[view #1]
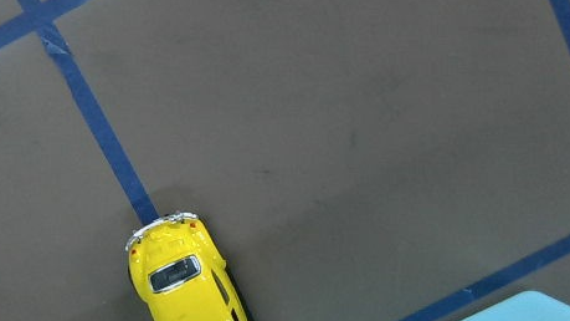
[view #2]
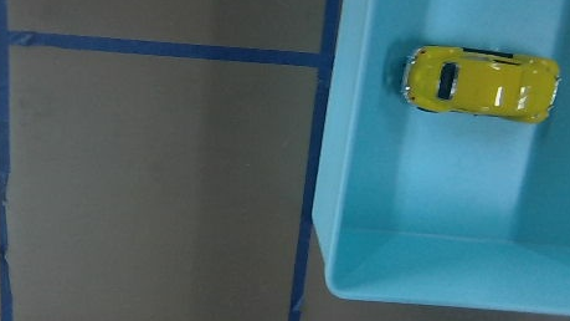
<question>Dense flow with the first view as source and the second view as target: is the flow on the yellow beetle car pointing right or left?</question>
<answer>right</answer>
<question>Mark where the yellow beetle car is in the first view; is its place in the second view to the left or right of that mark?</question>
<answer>right</answer>
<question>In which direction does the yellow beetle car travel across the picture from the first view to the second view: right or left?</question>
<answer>right</answer>
